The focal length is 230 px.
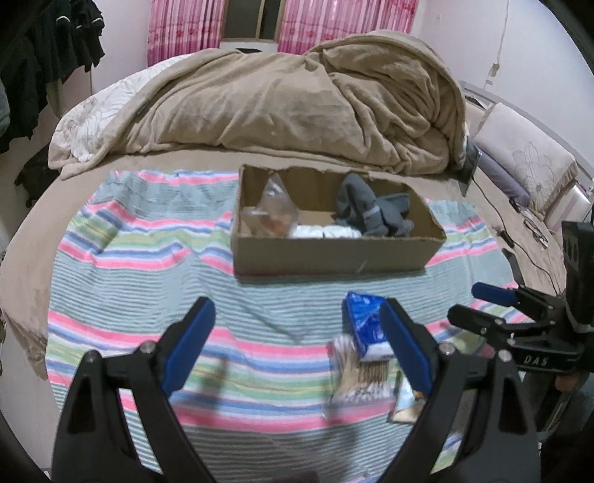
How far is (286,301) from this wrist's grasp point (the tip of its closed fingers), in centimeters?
10.0

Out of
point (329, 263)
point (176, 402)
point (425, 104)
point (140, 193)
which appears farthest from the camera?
point (425, 104)

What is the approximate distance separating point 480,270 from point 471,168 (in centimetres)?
48.0

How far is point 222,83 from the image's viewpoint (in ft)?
1.465

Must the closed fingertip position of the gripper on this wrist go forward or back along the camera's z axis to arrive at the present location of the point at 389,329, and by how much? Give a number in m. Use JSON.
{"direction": "back", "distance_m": 0.033}

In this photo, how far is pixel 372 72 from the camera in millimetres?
439

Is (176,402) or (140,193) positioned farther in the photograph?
(140,193)

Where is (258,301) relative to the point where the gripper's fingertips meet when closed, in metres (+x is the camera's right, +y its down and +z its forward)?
(-0.036, 0.027, 0.092)

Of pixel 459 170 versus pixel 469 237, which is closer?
pixel 469 237

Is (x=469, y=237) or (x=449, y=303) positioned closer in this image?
(x=449, y=303)

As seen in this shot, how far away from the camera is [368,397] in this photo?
0.171 metres

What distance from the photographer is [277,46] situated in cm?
196.9

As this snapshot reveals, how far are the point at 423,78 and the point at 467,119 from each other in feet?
4.464

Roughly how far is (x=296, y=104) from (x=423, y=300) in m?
0.448

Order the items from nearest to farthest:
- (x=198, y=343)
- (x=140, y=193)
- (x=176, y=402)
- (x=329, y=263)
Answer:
(x=198, y=343), (x=176, y=402), (x=329, y=263), (x=140, y=193)

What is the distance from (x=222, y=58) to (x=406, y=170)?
2.111 ft

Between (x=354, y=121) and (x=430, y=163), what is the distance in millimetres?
281

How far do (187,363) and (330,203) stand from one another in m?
0.287

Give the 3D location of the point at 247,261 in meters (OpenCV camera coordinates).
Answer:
(-0.047, 0.021, 0.221)

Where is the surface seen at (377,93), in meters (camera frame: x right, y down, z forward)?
(0.204, -0.362, 0.450)

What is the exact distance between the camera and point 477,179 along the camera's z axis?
30.62 inches

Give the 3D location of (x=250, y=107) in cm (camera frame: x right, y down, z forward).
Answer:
(-9.5, -28.2, 41.8)

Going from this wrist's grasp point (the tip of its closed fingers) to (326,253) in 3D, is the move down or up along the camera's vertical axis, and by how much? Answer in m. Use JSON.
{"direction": "up", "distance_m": 0.022}

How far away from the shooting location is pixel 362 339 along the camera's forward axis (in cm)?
18.0

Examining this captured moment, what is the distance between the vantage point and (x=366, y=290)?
0.825 ft

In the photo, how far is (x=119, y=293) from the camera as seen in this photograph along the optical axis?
19.8 centimetres

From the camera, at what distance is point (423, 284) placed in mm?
273
